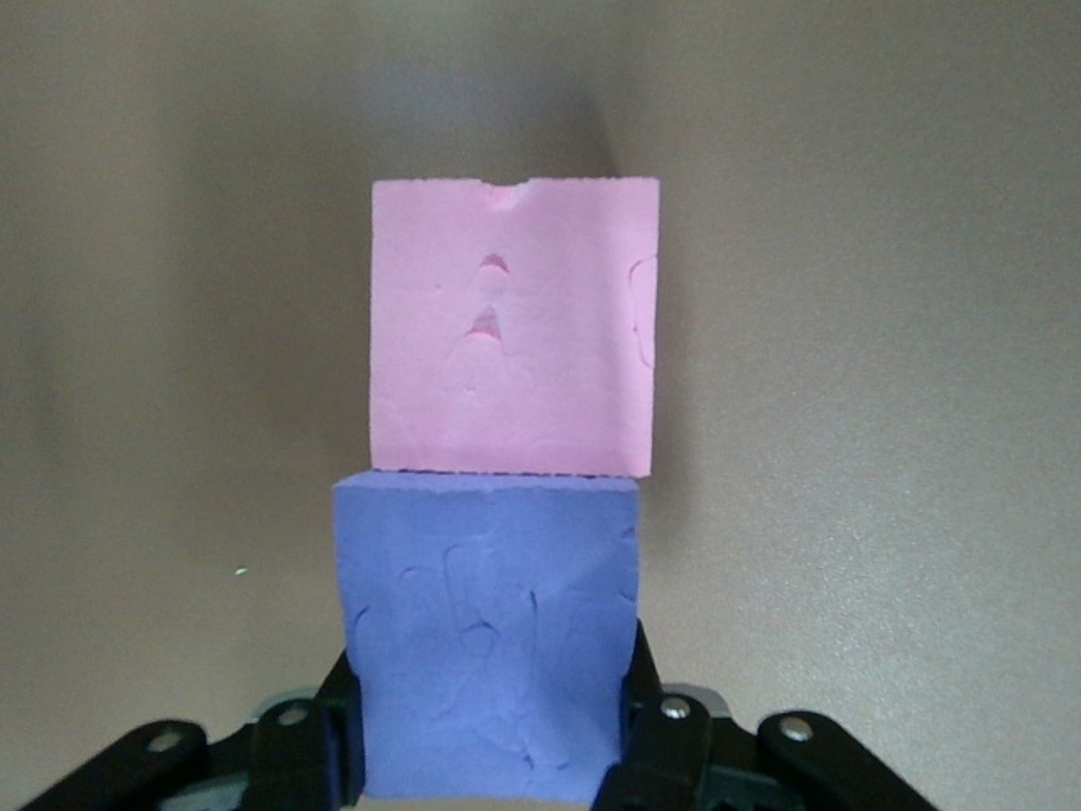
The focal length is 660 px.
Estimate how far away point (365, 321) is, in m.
0.20
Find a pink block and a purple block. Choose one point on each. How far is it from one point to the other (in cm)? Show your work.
Pink block: pixel (512, 330), depth ≈ 13.7 cm
Purple block: pixel (487, 653), depth ≈ 12.3 cm
Difference in the image plane ≈ 6.3 cm
Depth difference = 13.7 - 12.3 = 1.4 cm
Straight-line distance = sqrt(difference in the image plane^2 + depth difference^2) = sqrt(6.3^2 + 1.4^2) = 6.5 cm
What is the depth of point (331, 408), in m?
0.20
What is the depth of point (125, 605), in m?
0.22
